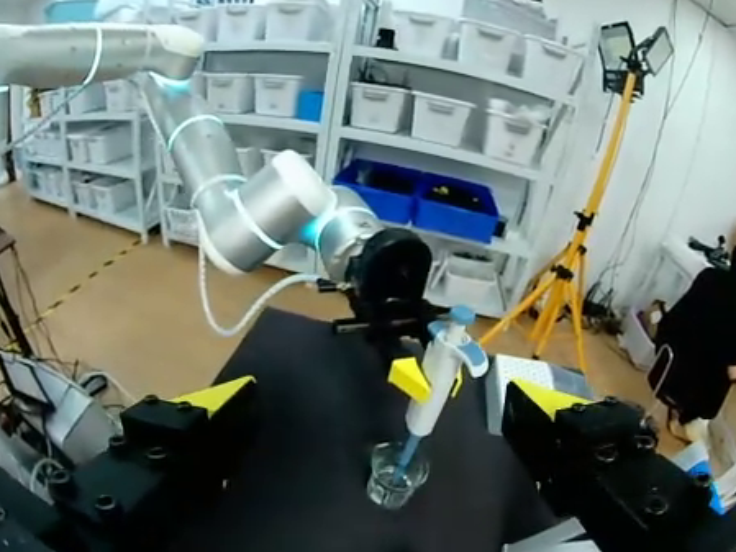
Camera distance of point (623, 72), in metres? 1.125 metres
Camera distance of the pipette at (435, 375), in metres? 0.267 metres
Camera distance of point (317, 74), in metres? 1.865 metres
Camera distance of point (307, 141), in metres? 2.076 metres
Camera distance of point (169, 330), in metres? 1.573 metres
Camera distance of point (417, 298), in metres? 0.355 metres
